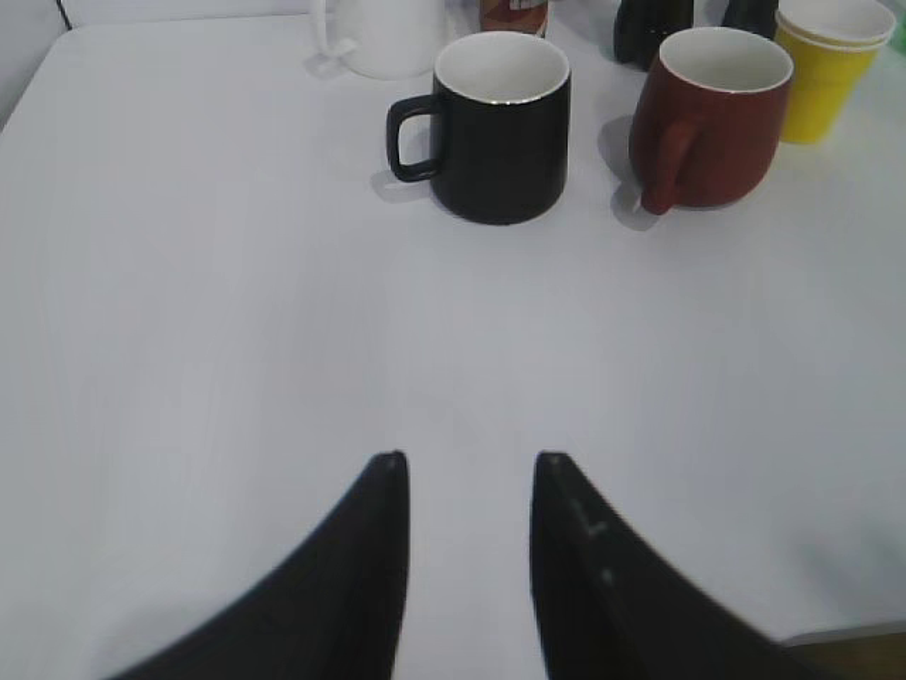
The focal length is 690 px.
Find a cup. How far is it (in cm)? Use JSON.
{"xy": [499, 105], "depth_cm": 38.0}
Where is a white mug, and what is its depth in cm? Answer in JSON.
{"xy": [388, 38], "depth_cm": 53.8}
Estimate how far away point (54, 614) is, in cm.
28.1
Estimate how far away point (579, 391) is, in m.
0.35
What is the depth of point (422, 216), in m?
0.45
